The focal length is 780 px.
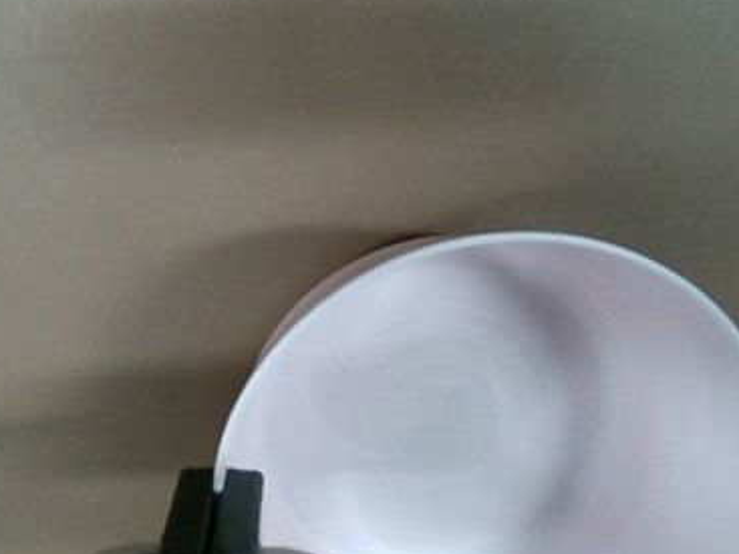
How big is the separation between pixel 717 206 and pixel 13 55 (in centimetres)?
16.8

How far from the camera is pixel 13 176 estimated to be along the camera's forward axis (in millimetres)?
167

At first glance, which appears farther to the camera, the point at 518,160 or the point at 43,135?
the point at 518,160

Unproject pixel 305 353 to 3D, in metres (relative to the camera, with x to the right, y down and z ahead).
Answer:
(-0.016, 0.019, 0.192)

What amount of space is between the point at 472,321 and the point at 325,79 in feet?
0.226

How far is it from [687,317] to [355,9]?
0.095m

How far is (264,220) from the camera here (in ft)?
0.592

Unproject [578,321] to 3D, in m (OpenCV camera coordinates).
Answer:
(0.049, 0.010, 0.192)

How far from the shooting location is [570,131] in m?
0.187

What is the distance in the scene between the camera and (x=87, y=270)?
176mm

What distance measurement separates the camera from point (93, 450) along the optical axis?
18.9 cm

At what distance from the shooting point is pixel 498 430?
20.7 cm

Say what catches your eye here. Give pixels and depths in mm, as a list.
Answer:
- pink bowl (524, 428): 207 mm

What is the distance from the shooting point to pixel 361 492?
206 millimetres

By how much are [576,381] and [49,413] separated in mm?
130

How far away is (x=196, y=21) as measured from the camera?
0.166 m
